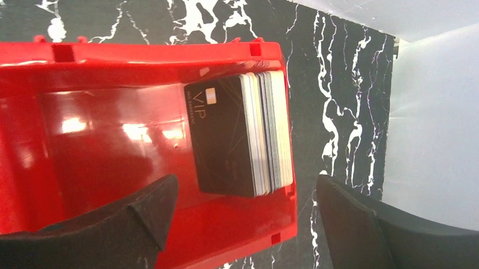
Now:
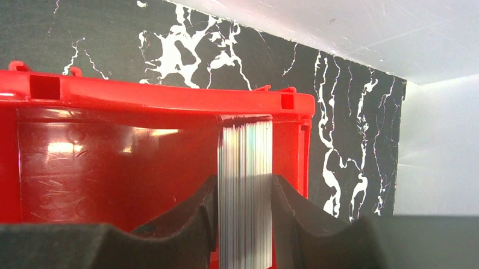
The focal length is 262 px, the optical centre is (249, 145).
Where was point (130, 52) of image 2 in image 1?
[161, 12]
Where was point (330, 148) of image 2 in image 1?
[328, 98]
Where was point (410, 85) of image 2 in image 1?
[402, 43]
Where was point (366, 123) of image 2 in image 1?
[360, 77]
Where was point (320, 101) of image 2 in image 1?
[319, 56]
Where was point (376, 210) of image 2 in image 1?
[370, 154]
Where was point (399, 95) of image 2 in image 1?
[391, 51]
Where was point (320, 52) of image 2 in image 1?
[318, 12]
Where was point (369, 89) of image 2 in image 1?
[362, 46]
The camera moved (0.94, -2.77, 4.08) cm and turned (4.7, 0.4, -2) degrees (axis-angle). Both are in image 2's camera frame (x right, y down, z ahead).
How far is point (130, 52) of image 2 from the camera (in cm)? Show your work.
In image 1: (161, 12)
Lens distortion: small
Corrected for the turn = (161, 12) rotated by (-4.7, -0.4, 2) degrees = (166, 35)
Shift in x = 166 - 130 = 36 px
Pixels from centre = 166 - 249 = -83 px
Depth = (focal length * move right - pixels from centre * move ahead) / shift = (262 * 0.94 - (-83) * 4.08) / 36 = (246.28 - (-338.64)) / 36 = 584.92 / 36 = 16.2 cm
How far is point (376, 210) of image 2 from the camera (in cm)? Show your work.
In image 1: (370, 154)
Lens distortion: small
Corrected for the turn = (370, 154) rotated by (-4.7, -0.4, 2) degrees = (368, 180)
Shift in y = 180 - 210 = -30 px
Pixels from centre = 180 - 145 = 35 px
Depth = (focal length * move down - pixels from centre * move ahead) / shift = (262 * (-2.77) - 35 * 4.08) / (-30) = (-725.74 - 142.8) / (-30) = -868.54 / (-30) = 29.0 cm
